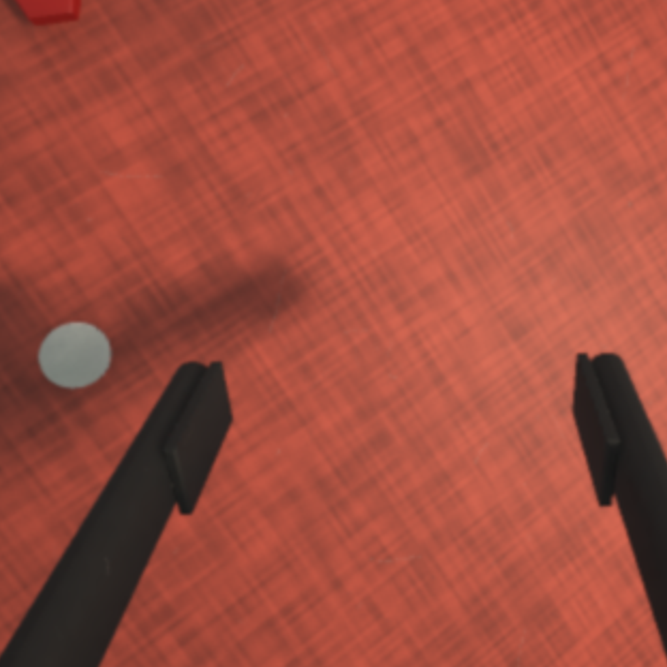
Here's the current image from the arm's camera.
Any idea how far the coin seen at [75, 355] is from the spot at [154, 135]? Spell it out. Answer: Seventy-one millimetres.
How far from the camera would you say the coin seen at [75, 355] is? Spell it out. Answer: Two hundred twelve millimetres.
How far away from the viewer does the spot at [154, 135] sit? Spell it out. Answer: Two hundred seven millimetres.
